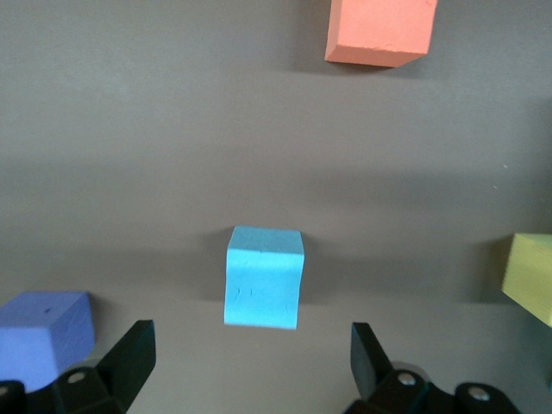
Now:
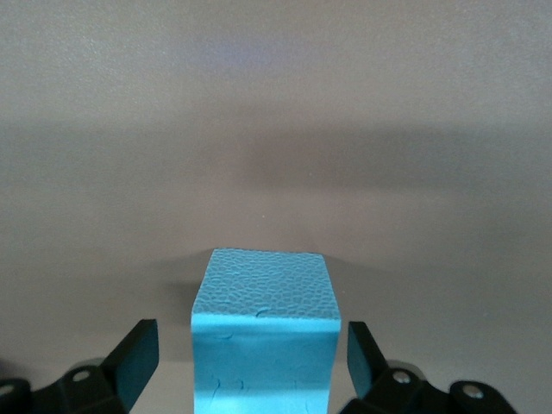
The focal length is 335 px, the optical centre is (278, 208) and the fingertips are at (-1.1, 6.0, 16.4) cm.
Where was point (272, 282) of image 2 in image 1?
[269, 240]
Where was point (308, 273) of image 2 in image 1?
[289, 238]
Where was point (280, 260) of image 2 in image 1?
[274, 232]
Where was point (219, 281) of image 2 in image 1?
[240, 238]
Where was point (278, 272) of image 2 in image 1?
[272, 237]
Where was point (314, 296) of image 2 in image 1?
[291, 246]
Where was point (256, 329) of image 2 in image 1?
[260, 259]
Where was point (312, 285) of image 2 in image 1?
[291, 243]
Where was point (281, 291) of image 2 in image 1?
[274, 243]
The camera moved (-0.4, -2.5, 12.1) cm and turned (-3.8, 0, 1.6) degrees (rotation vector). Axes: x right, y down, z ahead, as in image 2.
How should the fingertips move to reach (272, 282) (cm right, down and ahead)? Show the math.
Match in image 1: (269, 240)
Lens distortion: small
Corrected for the turn = (269, 240) rotated by (3.8, 0, -1.6) degrees = (270, 218)
Disparity in y = 218 - 282 = -64 px
Pixels from centre = 218 - 208 = 10 px
Depth = (focal length · move down - pixels from centre · move ahead) / disparity = (335 · (-2.5) - 10 · 12.1) / (-64) = (-837.5 - 121) / (-64) = -958.5 / (-64) = 15.0 cm
Right of the camera = (x - centre x) · depth / focal length = (272 - 278) · 15.0 / 335 = -0.3 cm
Down from the camera = (y - centre y) · depth / focal length = (282 - 208) · 15.0 / 335 = 3.3 cm
Offset = (right, down, depth) - fingertips = (-0.3, 3.3, 15.0) - (-1.1, 6.0, 16.4) = (0.8, -2.7, -1.4) cm
Is that point where the fingertips would close? no
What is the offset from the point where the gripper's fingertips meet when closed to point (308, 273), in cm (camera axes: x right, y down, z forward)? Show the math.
Match in image 1: (289, 238)
Lens distortion: small
Corrected for the turn = (289, 238) rotated by (3.8, 0, -1.6) degrees = (289, 215)
Disparity in y = 215 - 273 = -58 px
Pixels from centre = 215 - 208 = 7 px
Depth = (focal length · move down - pixels from centre · move ahead) / disparity = (335 · (-2.5) - 7 · 12.1) / (-58) = (-837.5 - 84.7) / (-58) = -922.2 / (-58) = 15.9 cm
Right of the camera = (x - centre x) · depth / focal length = (308 - 278) · 15.9 / 335 = 1.4 cm
Down from the camera = (y - centre y) · depth / focal length = (273 - 208) · 15.9 / 335 = 3.1 cm
Offset = (right, down, depth) - fingertips = (1.4, 3.1, 15.9) - (-1.1, 6.0, 16.4) = (2.5, -2.9, -0.5) cm
Is that point where the fingertips would close? no
